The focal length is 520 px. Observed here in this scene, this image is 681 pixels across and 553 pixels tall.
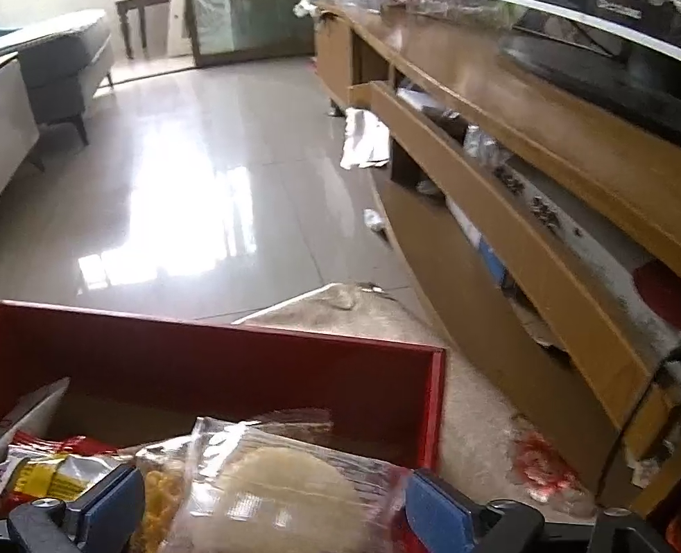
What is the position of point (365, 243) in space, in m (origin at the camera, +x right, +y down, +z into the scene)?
(0.045, -0.061, 0.950)

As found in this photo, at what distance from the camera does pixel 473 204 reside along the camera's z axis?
0.497 metres

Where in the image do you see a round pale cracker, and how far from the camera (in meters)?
[280,499], 0.145 meters

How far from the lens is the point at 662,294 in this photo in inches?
12.18

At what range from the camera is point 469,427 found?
279 millimetres

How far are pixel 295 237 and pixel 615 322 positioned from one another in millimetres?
726

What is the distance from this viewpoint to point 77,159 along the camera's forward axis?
1.394 meters

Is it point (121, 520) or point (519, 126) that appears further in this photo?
point (519, 126)

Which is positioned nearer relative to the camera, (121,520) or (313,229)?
(121,520)

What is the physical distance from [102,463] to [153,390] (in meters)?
0.073

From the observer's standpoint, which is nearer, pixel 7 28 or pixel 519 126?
pixel 519 126

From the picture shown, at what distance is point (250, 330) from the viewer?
24.9cm

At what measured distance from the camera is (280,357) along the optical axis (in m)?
0.255

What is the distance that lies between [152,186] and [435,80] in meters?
0.886

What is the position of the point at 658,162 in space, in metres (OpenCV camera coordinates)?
(0.256, -0.101, 0.355)

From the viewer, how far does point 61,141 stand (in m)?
1.540

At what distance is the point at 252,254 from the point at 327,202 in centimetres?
23.7

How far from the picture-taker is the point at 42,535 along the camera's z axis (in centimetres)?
6.7
